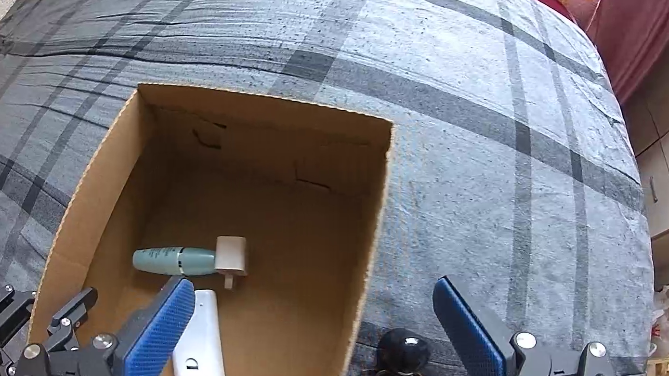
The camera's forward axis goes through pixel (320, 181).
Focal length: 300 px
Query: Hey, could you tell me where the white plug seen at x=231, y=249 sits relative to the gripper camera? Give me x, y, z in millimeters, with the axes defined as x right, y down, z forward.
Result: [-71, 48, 241]
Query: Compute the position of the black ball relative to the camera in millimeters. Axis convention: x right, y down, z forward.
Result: [68, 124, 203]
